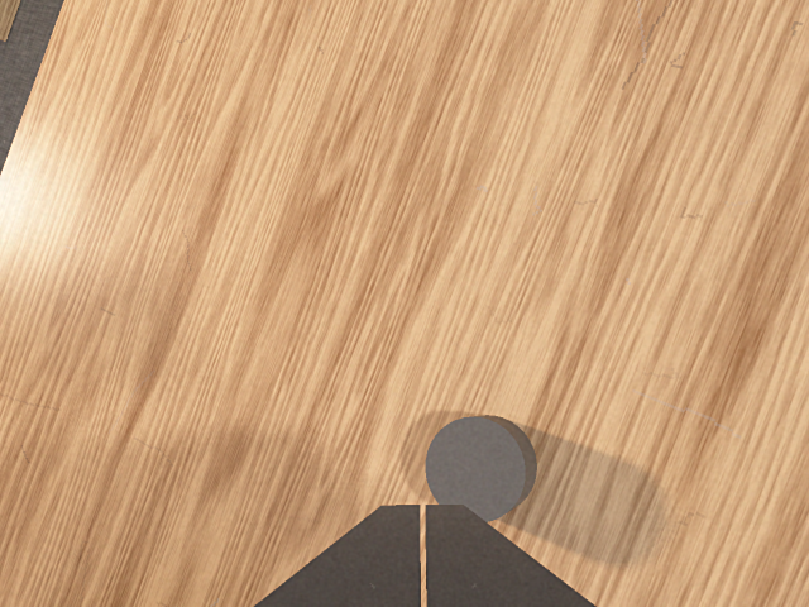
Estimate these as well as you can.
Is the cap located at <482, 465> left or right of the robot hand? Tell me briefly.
Right.
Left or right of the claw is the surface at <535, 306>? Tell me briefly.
Should be right.
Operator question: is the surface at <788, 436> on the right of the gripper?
yes
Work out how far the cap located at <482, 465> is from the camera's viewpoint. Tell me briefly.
About 17.2 cm.
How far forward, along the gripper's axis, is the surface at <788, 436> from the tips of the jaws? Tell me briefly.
5.1 cm more.
